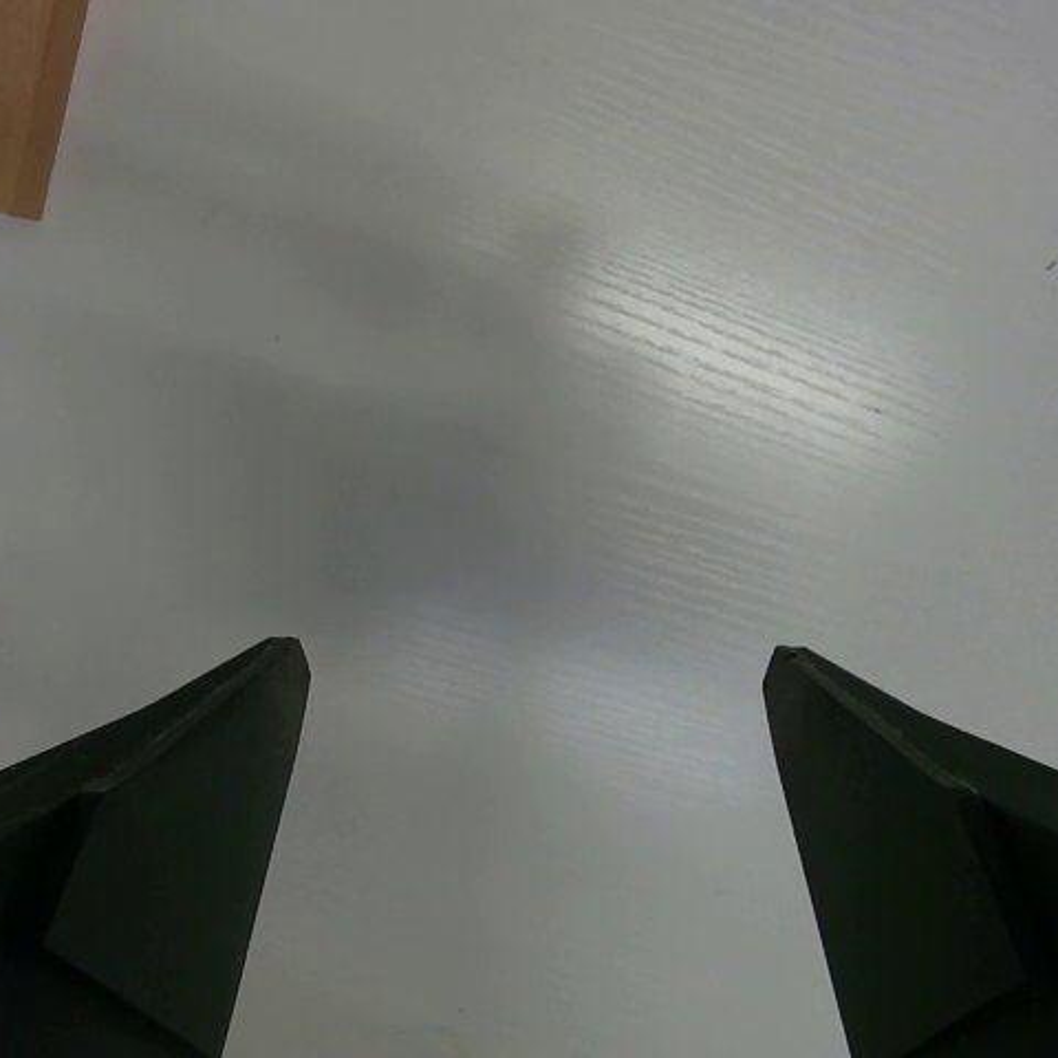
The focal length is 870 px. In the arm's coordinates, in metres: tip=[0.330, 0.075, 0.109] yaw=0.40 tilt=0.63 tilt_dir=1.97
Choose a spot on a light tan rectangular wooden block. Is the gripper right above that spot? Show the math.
Light tan rectangular wooden block: at (12, 54)
Where the gripper would land: (531, 518)
Offset right in the picture ≈ -0.134 m
Offset up in the picture ≈ 0.127 m
Picture right, in the arm's axes = (cos(yaw), sin(yaw)) = (cos(0.40), sin(0.40)) = (0.921, 0.389)
Picture up, in the arm's axes = (-sin(yaw), cos(yaw)) = (-0.389, 0.921)
Move = offset right · picture right + offset up · picture up = -0.134 · (0.921, 0.389) + 0.127 · (-0.389, 0.921) = (-0.173, 0.065) m
Target = tip + move = (0.330, 0.075) + (-0.173, 0.065) = (0.157, 0.140) m
Length of the move = √((-0.173)² + 0.065²) = 0.185 m
Lined up (within 0.02 m)? 0.185 ≥ 0.02, so no
